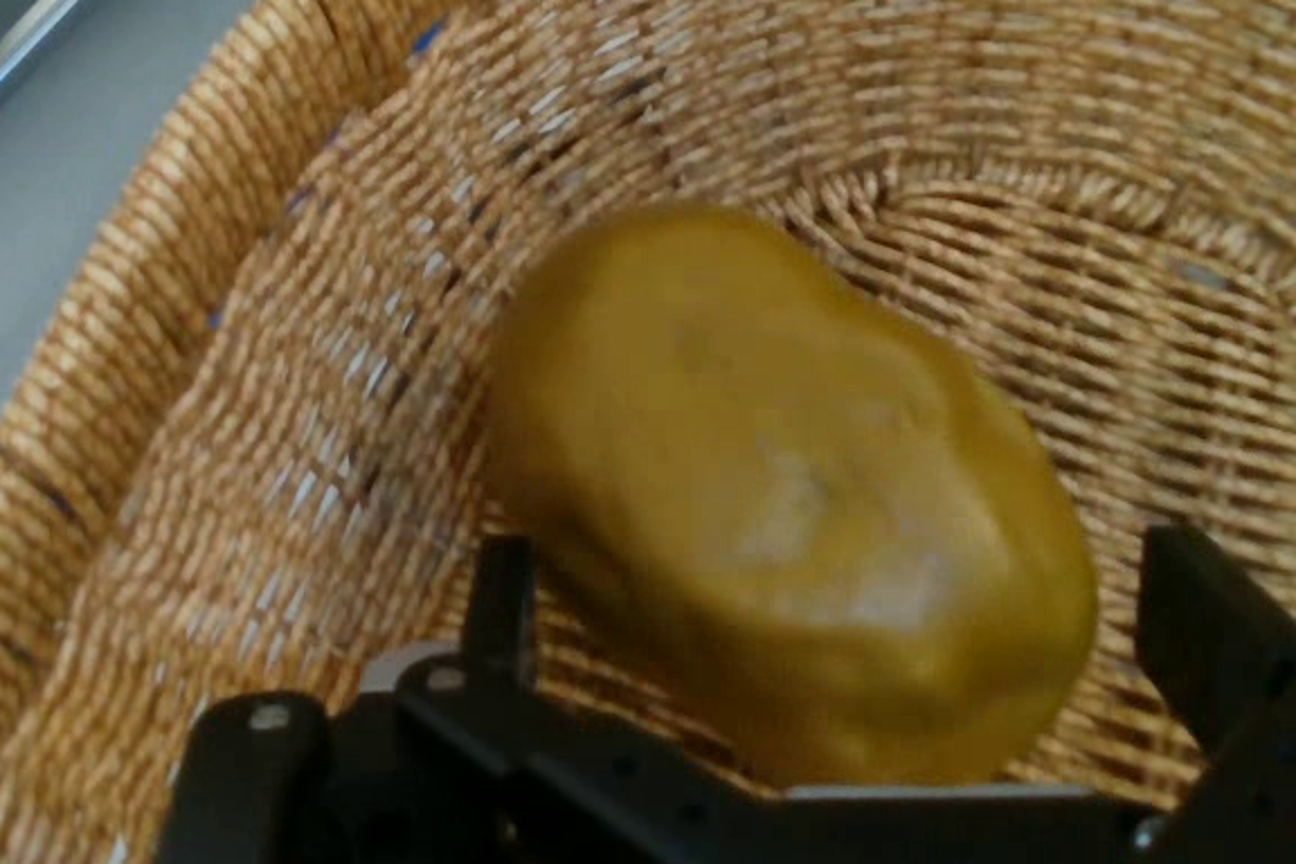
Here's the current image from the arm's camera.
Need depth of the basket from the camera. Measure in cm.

19.5 cm

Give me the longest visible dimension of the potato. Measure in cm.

9.2 cm

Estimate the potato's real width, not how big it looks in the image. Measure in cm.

6.0 cm

